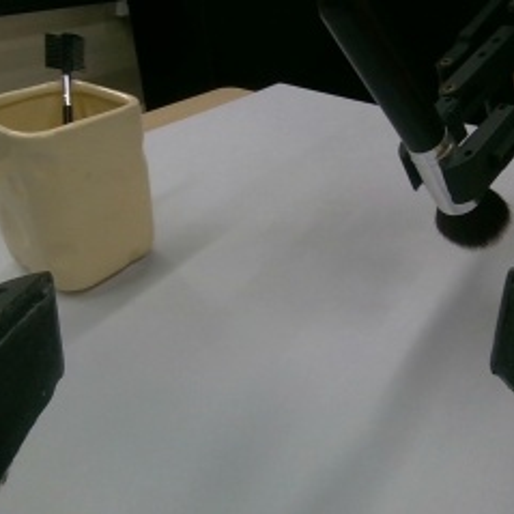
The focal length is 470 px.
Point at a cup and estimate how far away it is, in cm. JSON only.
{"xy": [63, 170], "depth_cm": 24.7}
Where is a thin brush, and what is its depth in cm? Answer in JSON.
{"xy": [63, 44], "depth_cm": 29.8}
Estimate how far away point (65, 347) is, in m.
0.263
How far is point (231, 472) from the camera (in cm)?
20.3
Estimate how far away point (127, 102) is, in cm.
27.8
